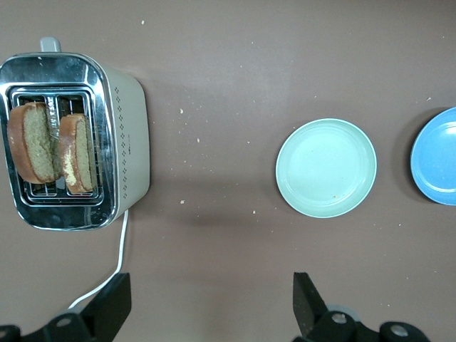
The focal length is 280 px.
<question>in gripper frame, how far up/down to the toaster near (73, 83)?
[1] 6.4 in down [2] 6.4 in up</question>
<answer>[2] 6.4 in up</answer>
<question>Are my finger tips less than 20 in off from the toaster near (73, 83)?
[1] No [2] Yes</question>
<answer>[2] Yes</answer>
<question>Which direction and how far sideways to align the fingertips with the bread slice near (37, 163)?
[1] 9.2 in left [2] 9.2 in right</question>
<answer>[1] 9.2 in left</answer>
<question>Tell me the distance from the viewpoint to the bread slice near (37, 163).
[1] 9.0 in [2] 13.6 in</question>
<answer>[2] 13.6 in</answer>
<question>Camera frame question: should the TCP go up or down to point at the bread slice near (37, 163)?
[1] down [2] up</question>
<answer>[2] up</answer>
